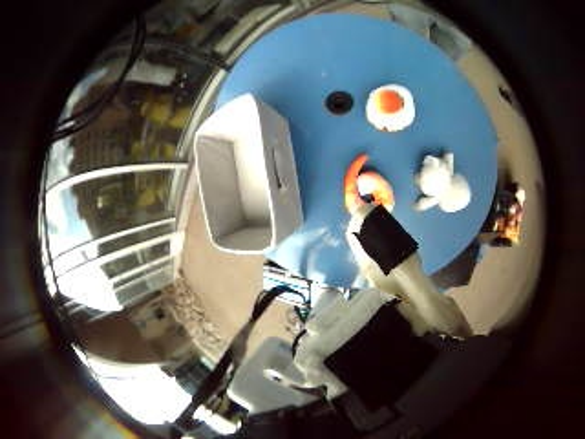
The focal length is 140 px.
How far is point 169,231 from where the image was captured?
2026mm

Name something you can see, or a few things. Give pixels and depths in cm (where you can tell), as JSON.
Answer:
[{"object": "white rectangular container", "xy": [247, 174], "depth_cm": 44.4}, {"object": "white lumpy toy", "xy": [439, 183]}, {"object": "round blue table", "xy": [311, 74]}, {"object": "orange curled shrimp toy", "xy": [366, 182], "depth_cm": 27.4}, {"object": "fried-egg toy", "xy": [388, 107], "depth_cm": 19.4}]

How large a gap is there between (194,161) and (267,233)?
1.807m

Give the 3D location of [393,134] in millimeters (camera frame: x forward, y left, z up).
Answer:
(247, -242, 193)

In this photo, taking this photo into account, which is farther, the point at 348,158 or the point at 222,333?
the point at 222,333

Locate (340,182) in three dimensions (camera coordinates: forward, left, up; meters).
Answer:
(0.333, -0.124, 0.087)

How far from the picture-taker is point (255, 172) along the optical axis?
1.410ft

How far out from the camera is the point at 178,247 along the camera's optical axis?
250.3 cm

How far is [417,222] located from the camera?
0.876 feet

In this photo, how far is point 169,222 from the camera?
1.955 meters

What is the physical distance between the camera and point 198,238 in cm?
215.6

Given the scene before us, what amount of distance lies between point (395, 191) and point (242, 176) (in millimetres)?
462

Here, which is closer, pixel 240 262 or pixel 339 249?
pixel 339 249

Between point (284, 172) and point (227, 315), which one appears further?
point (227, 315)

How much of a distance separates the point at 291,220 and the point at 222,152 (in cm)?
32.5

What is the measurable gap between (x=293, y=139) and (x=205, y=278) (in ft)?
10.377

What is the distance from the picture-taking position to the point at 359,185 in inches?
11.33

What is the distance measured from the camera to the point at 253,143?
0.406 m
